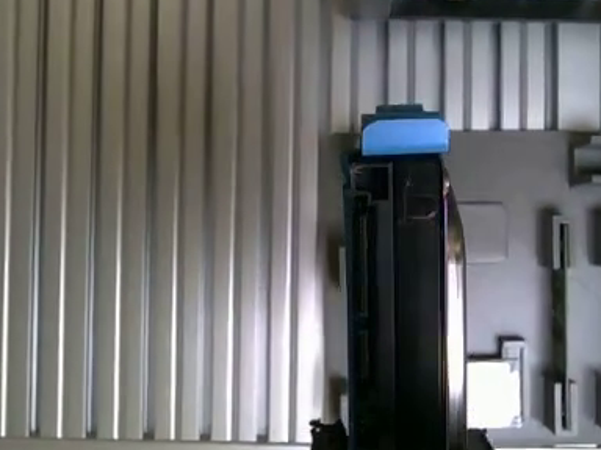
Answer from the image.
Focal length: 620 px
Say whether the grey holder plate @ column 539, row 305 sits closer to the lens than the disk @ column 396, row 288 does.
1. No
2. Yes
1
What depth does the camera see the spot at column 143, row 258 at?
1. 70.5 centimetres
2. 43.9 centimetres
2
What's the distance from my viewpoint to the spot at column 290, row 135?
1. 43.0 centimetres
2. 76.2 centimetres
1
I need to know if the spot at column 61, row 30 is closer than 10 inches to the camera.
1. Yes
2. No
2
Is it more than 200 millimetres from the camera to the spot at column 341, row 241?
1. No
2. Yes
2
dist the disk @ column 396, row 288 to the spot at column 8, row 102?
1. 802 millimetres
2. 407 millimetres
2
